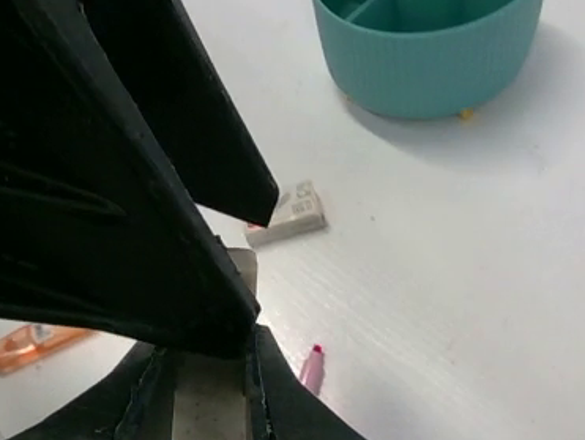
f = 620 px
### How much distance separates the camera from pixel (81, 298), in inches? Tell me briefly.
Roughly 4.4 in.

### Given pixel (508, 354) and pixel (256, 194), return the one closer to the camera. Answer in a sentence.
That's pixel (256, 194).

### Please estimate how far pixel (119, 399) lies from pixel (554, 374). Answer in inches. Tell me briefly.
Looks like 12.3 in.

